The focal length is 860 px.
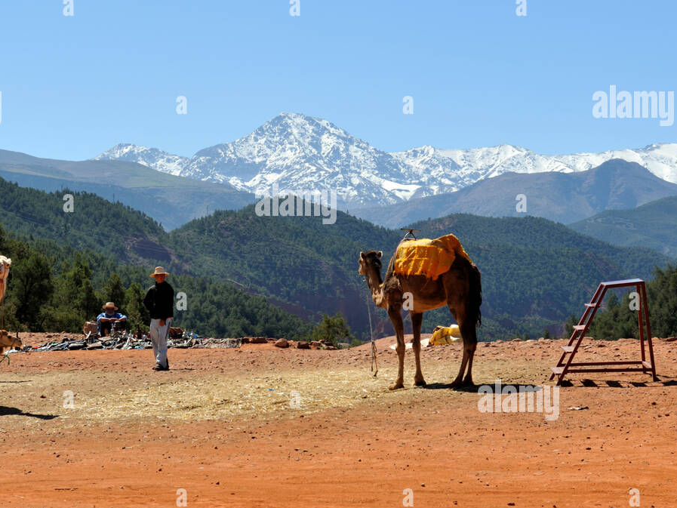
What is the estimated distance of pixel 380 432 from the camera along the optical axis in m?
14.8

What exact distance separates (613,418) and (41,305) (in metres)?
55.3

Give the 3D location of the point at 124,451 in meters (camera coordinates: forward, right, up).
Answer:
(13.64, -3.41, -3.16)

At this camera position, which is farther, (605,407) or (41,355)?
(41,355)

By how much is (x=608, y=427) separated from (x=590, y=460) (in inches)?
94.9

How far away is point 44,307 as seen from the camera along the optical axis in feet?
206

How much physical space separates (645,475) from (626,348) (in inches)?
471

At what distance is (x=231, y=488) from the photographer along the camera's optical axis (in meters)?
11.0

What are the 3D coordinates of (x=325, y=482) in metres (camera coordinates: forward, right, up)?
(11.33, -0.17, -3.00)

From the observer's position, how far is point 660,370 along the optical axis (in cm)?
1955

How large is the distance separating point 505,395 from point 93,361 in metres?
13.2

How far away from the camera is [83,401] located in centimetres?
1831

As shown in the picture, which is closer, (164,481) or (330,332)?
(164,481)

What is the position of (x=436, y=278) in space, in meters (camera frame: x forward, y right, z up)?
(18.54, 2.09, -0.53)

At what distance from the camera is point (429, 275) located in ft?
60.8

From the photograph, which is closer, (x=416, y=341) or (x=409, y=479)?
(x=409, y=479)

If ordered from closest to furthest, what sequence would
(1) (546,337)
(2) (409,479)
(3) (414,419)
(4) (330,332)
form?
1. (2) (409,479)
2. (3) (414,419)
3. (1) (546,337)
4. (4) (330,332)

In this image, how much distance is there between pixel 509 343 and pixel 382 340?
7.18 metres

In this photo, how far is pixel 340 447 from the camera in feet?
44.9

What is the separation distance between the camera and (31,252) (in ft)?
230

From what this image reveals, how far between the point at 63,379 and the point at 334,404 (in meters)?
8.21

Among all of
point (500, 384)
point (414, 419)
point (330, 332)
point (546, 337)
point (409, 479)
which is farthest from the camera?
point (330, 332)

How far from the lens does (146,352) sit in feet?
89.9
